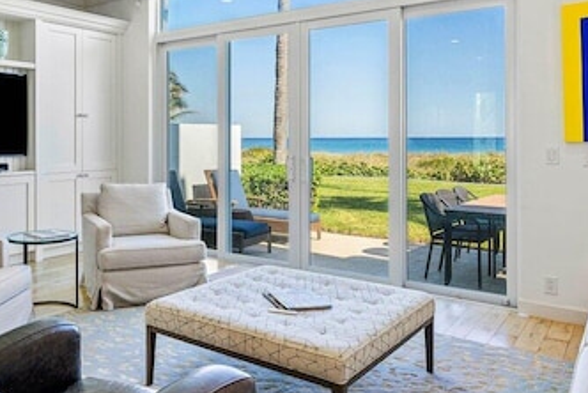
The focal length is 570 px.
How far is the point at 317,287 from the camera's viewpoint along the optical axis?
301cm

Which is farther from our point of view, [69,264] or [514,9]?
[69,264]

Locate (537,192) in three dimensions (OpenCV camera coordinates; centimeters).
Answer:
(156, -4, 399)

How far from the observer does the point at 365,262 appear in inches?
189

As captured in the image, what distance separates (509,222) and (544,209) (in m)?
0.29

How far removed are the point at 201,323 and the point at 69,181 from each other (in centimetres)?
349

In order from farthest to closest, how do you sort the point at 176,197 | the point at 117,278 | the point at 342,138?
the point at 176,197 > the point at 342,138 > the point at 117,278

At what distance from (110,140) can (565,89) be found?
4.17 meters

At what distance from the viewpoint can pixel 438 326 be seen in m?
3.77

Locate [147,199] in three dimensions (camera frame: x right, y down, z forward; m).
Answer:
(-1.17, 0.02, 4.40)

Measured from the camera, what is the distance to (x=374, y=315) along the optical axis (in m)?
2.57

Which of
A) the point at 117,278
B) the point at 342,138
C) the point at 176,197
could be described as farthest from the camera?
the point at 176,197

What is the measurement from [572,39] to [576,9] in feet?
0.60

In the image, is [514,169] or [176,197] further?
[176,197]

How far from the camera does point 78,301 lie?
12.8ft

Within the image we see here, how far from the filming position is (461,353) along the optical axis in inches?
131

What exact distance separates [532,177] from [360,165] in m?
1.25

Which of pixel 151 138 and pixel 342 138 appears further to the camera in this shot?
pixel 151 138

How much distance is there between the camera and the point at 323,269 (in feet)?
16.3

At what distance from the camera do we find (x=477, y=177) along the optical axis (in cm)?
433

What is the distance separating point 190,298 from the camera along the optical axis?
8.93 feet

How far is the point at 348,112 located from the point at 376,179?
0.60m

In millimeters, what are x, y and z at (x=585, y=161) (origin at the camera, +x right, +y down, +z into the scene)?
(1775, -230, 3815)
